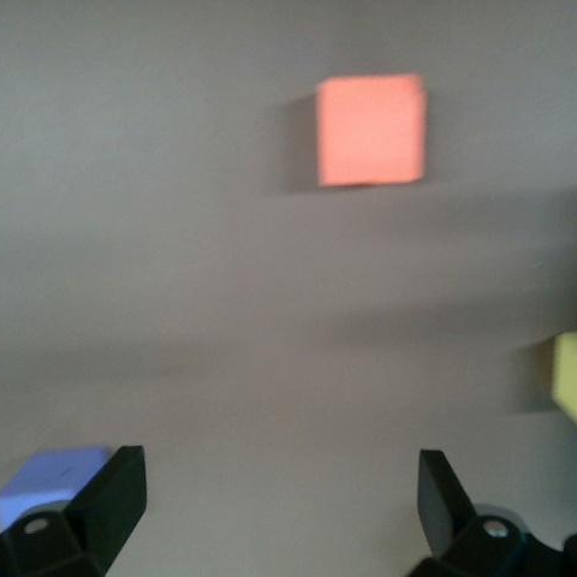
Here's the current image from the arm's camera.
1. what in-plane offset gets the end effector aligned with the top block at pixel (x=370, y=117) in the wrist cam view
Use a full sentence.
The gripper is lined up with the top block at pixel (x=370, y=117) once it moves 4.5 cm right and 15.1 cm up.
2. How far must the end effector move forward until its tips are level with the top block at pixel (x=370, y=117)? Use a full sentence.
To be level with the top block at pixel (x=370, y=117), the gripper must still advance 13.8 cm.
